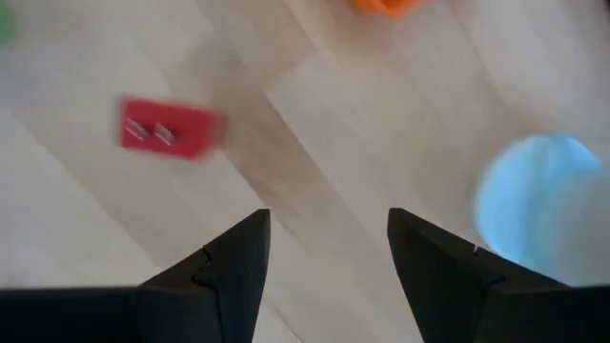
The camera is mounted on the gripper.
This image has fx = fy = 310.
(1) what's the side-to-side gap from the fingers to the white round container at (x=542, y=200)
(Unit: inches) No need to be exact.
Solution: right 6 inches
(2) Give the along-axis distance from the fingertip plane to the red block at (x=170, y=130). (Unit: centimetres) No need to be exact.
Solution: 6 centimetres
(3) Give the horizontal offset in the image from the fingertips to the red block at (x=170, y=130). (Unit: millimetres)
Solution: left 80 millimetres
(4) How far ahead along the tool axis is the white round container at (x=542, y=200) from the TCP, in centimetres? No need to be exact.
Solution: 11 centimetres
